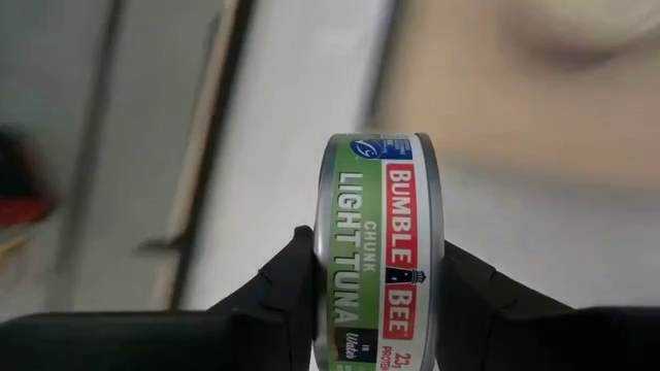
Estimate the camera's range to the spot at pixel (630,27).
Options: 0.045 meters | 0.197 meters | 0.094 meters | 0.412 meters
0.197 meters

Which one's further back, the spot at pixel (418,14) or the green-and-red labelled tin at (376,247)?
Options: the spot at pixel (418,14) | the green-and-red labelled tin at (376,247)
the spot at pixel (418,14)

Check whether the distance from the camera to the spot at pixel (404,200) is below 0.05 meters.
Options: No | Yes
No

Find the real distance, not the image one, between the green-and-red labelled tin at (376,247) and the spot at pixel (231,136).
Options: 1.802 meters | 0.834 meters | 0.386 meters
0.386 meters

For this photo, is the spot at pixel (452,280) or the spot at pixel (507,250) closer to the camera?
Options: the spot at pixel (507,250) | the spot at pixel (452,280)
the spot at pixel (452,280)

